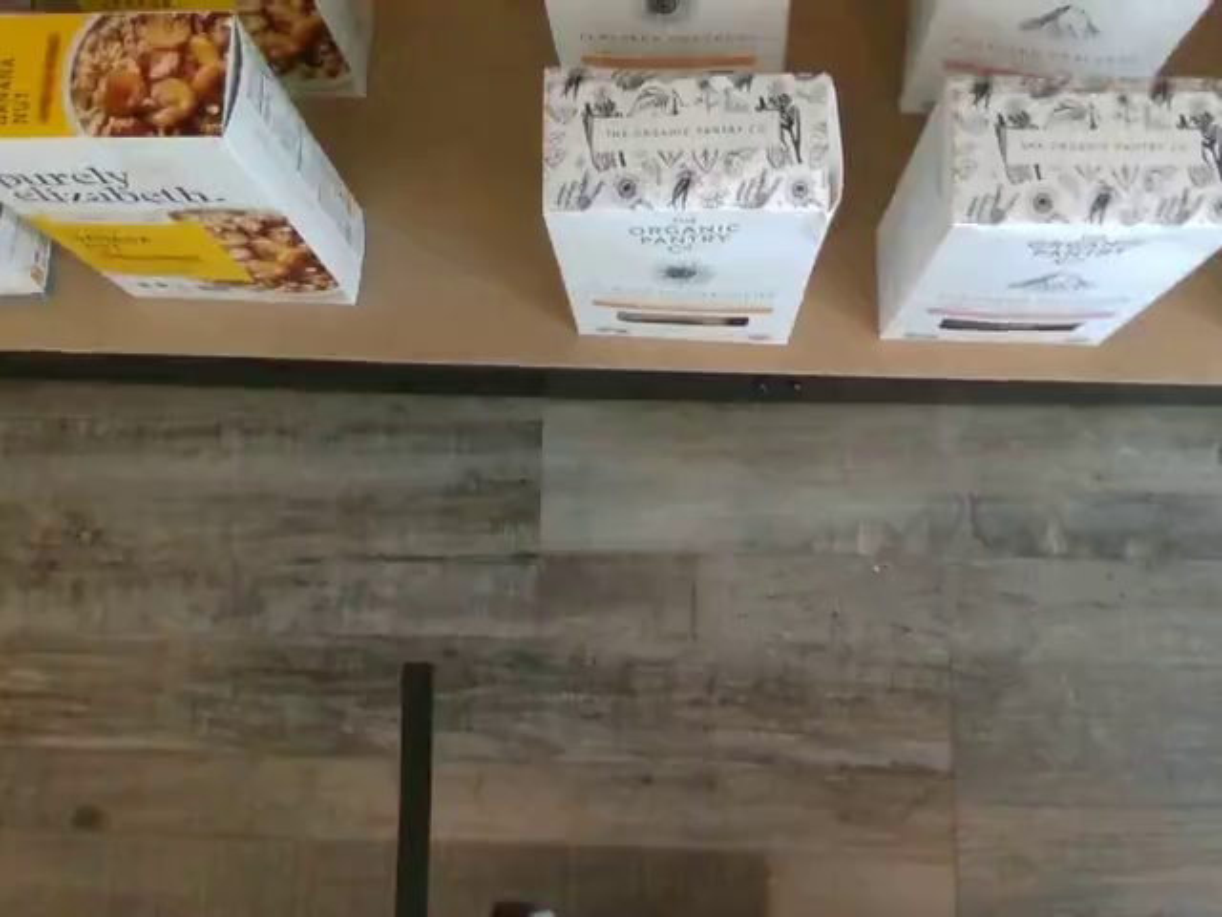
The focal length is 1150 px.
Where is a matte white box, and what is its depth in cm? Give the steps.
Pixel: (686, 237)
Edges: (543, 188), (838, 204)
Size in the image = √((838 - 543)² + (204 - 188)²) = 295 px
True size ≈ 12.3 cm
Distance from the camera = focal length · true size / size in the image = 1150 · 12.3 / 295 = 47.9 cm
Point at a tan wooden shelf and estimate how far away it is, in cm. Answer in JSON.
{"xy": [459, 329], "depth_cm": 66.2}
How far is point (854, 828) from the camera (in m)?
0.671
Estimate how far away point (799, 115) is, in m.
0.472
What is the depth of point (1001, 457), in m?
0.707
